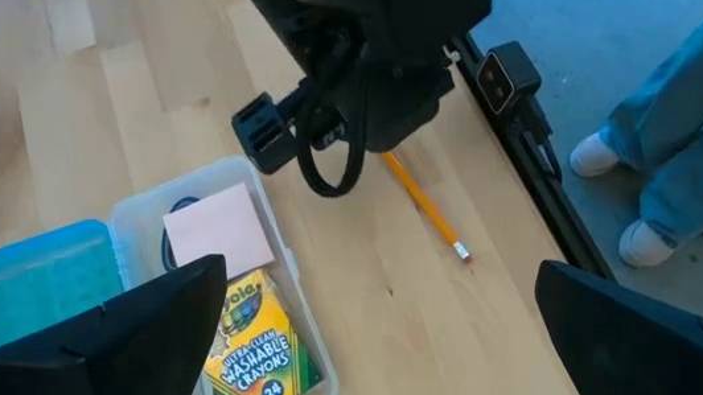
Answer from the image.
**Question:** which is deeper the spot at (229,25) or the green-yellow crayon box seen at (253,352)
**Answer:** The spot at (229,25).

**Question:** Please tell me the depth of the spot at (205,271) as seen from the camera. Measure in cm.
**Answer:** 9.3 centimeters.

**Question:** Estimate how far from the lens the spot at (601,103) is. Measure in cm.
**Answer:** 124.0 centimeters.

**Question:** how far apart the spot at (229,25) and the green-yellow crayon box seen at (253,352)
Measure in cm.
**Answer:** 33.3 centimeters.

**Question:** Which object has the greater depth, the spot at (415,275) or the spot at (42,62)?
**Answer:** The spot at (42,62).

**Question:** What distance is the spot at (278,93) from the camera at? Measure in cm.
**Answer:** 42.2 centimeters.

